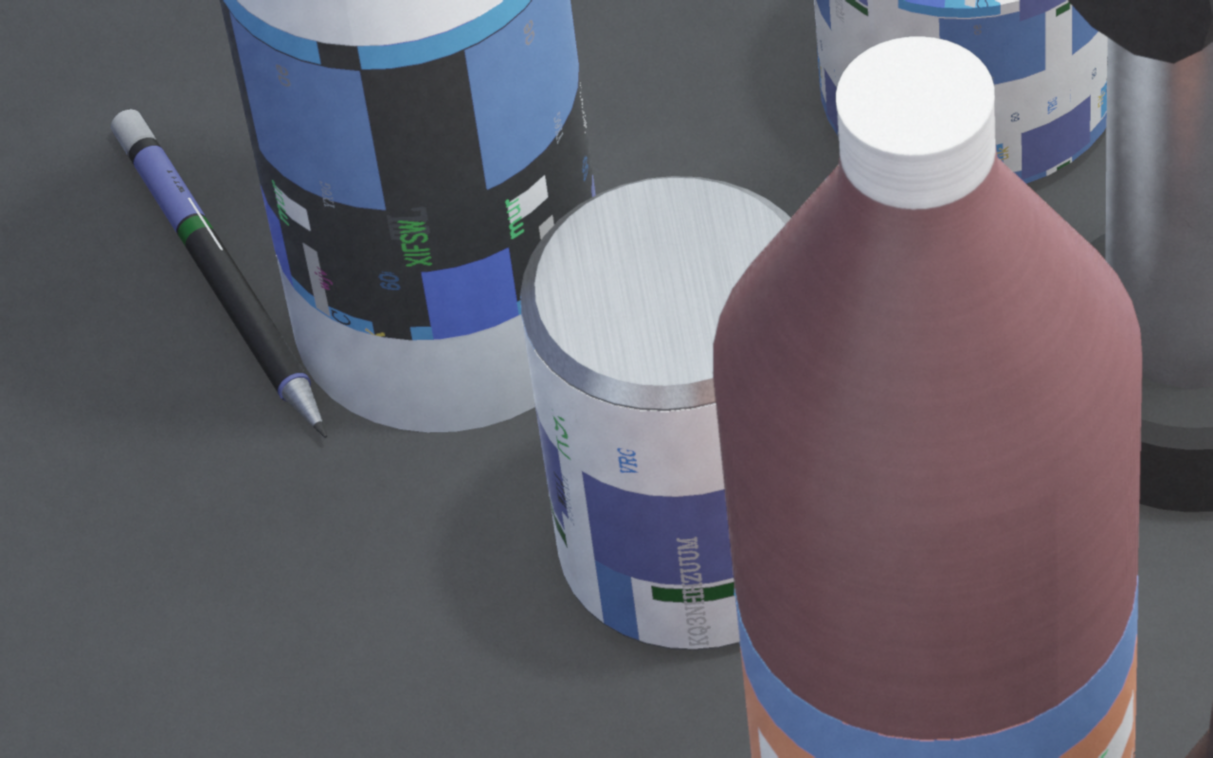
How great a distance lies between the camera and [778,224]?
42.79 inches

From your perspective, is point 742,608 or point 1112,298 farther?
point 742,608

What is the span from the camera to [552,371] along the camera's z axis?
1070mm

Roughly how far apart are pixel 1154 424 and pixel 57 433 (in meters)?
0.301

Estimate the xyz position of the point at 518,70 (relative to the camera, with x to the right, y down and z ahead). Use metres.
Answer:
(-0.022, -0.077, 1.102)

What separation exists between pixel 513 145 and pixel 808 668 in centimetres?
23.2

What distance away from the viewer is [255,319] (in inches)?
47.76

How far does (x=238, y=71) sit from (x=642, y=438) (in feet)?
0.484

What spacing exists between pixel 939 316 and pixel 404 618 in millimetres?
332

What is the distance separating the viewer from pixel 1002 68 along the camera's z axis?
1186 millimetres

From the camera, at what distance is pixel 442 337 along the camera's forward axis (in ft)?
3.816

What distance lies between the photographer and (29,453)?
1203mm

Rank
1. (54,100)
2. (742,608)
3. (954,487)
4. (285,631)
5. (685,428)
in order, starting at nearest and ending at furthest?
1. (954,487)
2. (742,608)
3. (685,428)
4. (285,631)
5. (54,100)

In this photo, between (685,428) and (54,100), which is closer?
(685,428)

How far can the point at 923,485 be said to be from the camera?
87.1cm

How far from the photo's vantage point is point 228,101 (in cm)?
127.7

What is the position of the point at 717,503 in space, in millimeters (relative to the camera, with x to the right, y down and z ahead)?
(28, 31, 1091)

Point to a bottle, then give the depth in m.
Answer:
(931,447), 0.868 m
